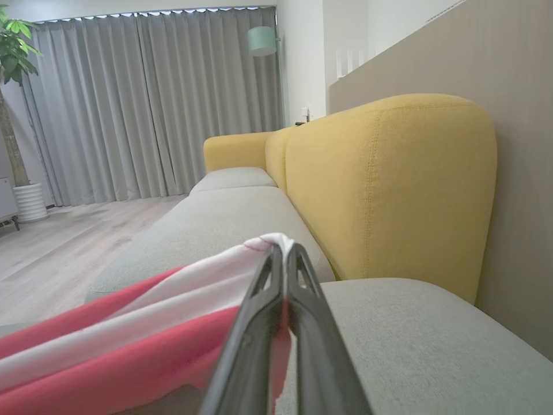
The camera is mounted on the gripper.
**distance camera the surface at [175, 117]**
Its depth is about 354.4 cm.

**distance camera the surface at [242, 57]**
Its depth is about 350.8 cm.

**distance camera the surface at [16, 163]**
Its depth is about 280.0 cm.

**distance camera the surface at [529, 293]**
Its depth is about 52.7 cm.

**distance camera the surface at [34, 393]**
Its depth is about 9.3 cm.

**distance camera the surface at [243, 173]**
Its depth is about 224.5 cm.

